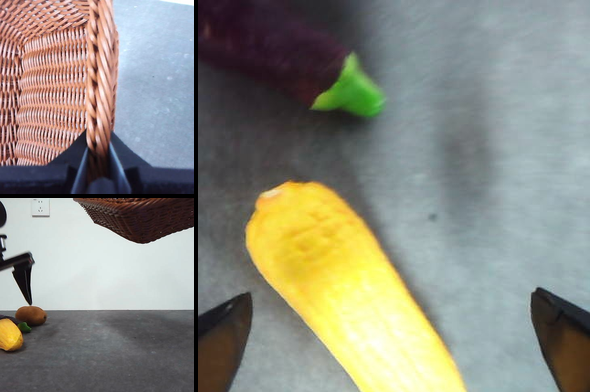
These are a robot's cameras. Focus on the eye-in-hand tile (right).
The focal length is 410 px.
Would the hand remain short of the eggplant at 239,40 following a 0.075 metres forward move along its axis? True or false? false
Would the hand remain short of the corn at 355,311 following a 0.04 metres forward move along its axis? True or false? false
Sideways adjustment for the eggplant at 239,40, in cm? left: 5.7 centimetres
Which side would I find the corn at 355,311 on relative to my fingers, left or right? left
